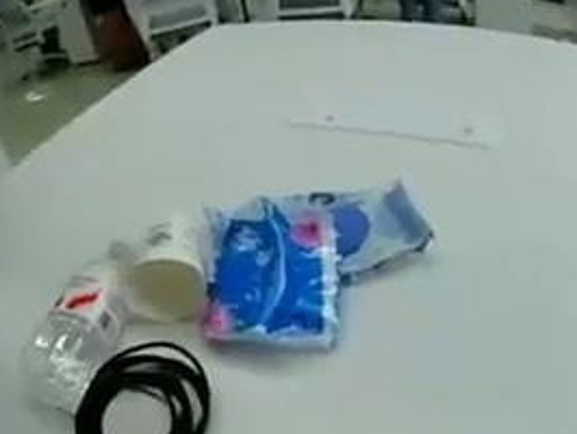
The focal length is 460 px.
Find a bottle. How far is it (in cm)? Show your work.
Position in the image: (77, 339)
Edges: (49, 312), (111, 353)
Size in the image = √((111 − 49)² + (353 − 312)²) = 74 px
True size ≈ 6.2 cm
Distance = focal length × true size / size in the image = 460 × 6.2 / 74 = 38.5 cm
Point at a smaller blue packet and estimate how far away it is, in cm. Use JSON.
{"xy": [274, 296], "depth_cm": 35.8}
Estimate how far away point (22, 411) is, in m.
0.359
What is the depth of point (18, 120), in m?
3.320
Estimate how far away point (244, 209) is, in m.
0.470
